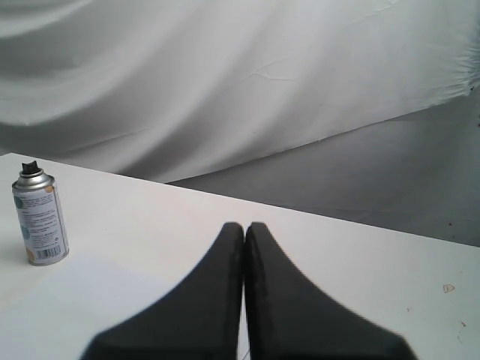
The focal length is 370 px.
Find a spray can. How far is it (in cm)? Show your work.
Position in the image: (35, 194)
Edge pixels: (29, 163), (49, 264)
Size in pixels = √((49 − 29)² + (264 − 163)²) = 103 px
Real size ≈ 15.9 cm
Distance from the camera = focal length × real size ÷ size in pixels = 370 × 15.9 ÷ 103 = 57.1 cm
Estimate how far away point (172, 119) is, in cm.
106.5
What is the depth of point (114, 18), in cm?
103.1
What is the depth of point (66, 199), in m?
0.775
